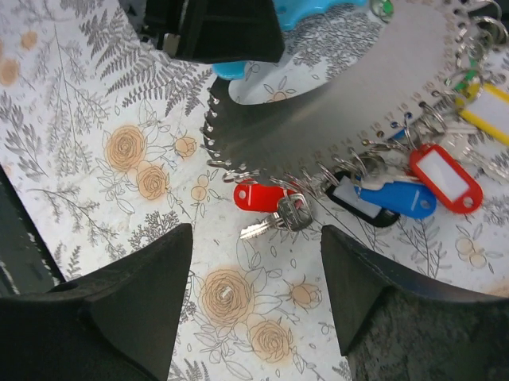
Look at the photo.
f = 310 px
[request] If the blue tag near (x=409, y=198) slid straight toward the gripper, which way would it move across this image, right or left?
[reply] left
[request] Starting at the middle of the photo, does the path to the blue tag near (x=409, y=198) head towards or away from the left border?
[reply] away from
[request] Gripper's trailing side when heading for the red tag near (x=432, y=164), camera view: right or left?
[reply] left
